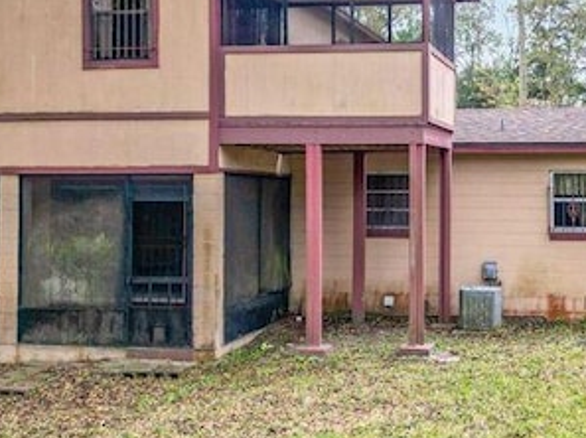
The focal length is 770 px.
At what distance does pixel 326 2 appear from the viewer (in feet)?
32.9

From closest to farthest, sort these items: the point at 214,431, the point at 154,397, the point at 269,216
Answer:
1. the point at 214,431
2. the point at 154,397
3. the point at 269,216

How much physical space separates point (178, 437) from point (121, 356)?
3194 millimetres

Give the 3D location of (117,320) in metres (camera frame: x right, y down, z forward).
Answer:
(-2.01, 1.18, 9.60)

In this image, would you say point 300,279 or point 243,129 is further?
point 300,279

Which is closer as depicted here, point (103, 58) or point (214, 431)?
point (214, 431)

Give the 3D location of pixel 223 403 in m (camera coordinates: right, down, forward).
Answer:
(-0.61, 1.71, 7.48)

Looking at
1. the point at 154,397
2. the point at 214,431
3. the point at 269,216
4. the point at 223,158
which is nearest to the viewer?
the point at 214,431

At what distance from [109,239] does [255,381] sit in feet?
8.82

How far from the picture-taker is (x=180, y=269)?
9434mm

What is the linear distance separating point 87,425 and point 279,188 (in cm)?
507

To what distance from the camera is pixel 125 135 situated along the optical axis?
31.2ft

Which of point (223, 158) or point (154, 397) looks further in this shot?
point (223, 158)

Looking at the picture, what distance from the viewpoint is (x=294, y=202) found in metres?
11.9

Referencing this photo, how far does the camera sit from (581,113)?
12191mm

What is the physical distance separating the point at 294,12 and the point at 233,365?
4887 millimetres

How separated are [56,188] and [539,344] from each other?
243 inches

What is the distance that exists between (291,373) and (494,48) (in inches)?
965

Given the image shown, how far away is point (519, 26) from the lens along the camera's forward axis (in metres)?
25.3

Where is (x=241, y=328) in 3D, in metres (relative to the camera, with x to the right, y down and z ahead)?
(-0.62, 1.39, 10.13)

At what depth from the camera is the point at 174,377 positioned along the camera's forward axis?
8711 millimetres

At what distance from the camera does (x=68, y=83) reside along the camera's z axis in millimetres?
9711

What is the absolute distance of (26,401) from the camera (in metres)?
8.19
